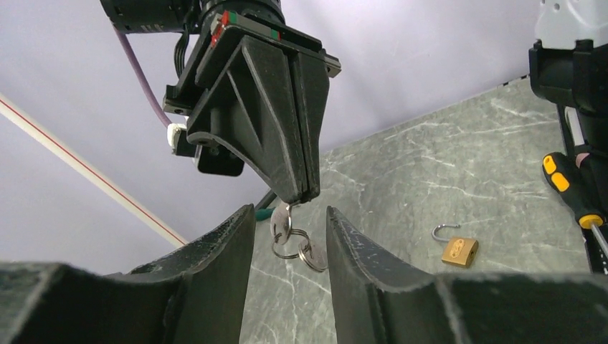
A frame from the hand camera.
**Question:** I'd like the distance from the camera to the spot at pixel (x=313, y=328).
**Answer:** 44 centimeters

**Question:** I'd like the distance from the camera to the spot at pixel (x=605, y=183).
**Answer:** 31 centimeters

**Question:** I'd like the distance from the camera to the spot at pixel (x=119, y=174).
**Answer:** 68 centimeters

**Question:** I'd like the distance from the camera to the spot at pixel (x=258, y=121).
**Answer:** 16 centimeters

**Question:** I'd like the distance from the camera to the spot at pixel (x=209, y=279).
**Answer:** 7 centimeters

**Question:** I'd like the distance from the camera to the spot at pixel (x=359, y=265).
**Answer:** 8 centimeters

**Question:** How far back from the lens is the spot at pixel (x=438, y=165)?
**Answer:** 52 centimeters

